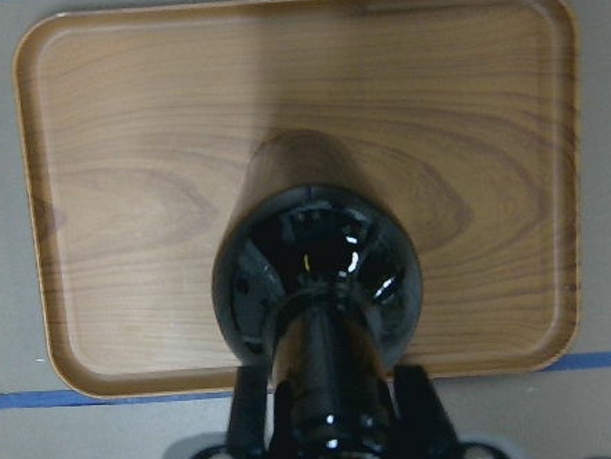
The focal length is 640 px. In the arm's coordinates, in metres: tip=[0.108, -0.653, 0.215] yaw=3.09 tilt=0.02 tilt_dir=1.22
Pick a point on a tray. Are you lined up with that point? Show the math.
Tray: pixel (444, 85)
Where the gripper would land: (304, 228)
Offset right in the picture ~ 0.080 m
Offset up in the picture ~ 0.082 m
Picture right, in the arm's axes = (cos(yaw), sin(yaw)) = (cos(3.09), sin(3.09)) = (-0.999, 0.052)
Picture up, in the arm's axes = (-sin(yaw), cos(yaw)) = (-0.052, -0.999)
Move = offset right * picture right + offset up * picture up = 0.080 * (-0.999, 0.052) + 0.082 * (-0.052, -0.999) = (-0.084, -0.078) m
Target = tip + move = (0.108, -0.653) + (-0.084, -0.078) = (0.024, -0.731) m
Distance to move = sqrt((-0.084)**2 + (-0.078)**2) = 0.115 m
Lined up (within 0.02 m)? 0.115 >= 0.02, so no
